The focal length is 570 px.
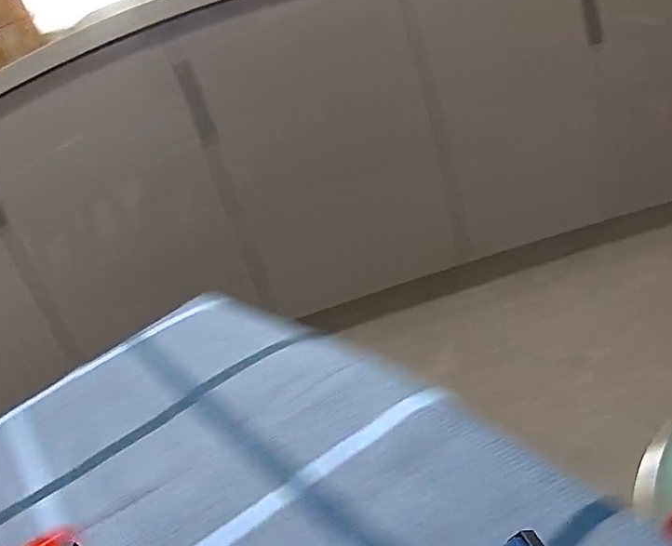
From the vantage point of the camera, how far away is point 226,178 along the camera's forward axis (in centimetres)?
104.6

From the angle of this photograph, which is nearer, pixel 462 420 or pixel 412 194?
pixel 462 420

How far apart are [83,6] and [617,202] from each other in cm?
142.3

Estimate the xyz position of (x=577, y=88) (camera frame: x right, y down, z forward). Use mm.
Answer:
(512, -413, 1116)

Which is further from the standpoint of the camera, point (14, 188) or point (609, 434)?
point (14, 188)

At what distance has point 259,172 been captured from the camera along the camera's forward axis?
105.7 cm

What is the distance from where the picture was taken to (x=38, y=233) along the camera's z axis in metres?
0.995

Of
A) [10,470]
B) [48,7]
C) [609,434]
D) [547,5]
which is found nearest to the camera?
[10,470]

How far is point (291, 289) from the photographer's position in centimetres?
116.7

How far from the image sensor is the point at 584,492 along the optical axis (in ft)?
0.650

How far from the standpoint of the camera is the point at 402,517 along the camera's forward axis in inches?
8.16

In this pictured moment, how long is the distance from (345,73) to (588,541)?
0.963 m

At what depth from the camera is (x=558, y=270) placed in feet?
4.143

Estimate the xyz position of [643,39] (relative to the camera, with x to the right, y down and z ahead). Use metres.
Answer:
(0.690, -0.561, 1.097)

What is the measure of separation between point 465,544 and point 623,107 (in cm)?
123.8

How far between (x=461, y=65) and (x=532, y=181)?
30.0 centimetres

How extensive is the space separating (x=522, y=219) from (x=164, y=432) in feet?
3.522

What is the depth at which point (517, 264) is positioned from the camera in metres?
1.263

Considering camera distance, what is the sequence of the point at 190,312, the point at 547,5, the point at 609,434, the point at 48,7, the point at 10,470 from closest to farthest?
the point at 10,470
the point at 190,312
the point at 609,434
the point at 547,5
the point at 48,7

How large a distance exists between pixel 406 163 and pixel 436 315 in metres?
0.333

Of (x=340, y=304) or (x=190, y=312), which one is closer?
(x=190, y=312)

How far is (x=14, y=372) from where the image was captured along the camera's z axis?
108.3 centimetres

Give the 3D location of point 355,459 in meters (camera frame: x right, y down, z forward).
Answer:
(0.009, 0.081, 0.242)
